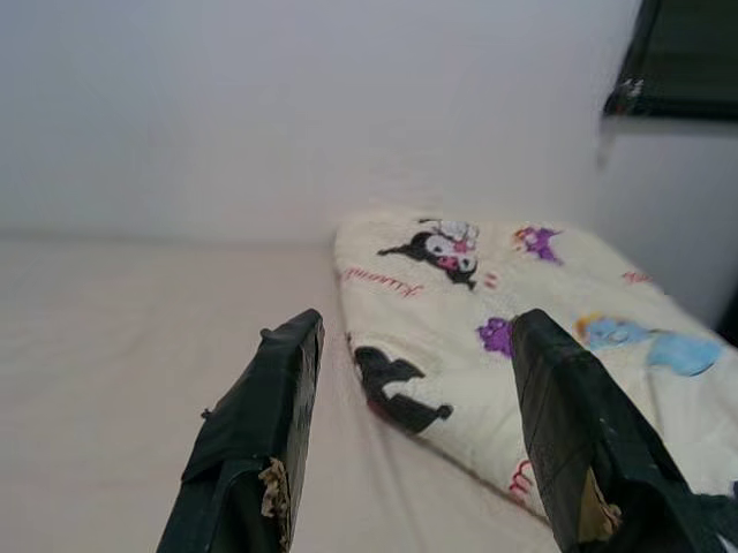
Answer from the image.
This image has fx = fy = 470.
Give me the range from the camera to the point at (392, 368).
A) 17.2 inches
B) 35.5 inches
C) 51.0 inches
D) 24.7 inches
D
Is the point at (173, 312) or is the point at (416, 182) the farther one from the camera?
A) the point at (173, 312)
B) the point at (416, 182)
B
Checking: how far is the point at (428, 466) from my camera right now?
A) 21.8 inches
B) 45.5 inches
A
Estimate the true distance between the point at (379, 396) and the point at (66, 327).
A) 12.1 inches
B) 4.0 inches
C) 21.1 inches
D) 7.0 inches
C
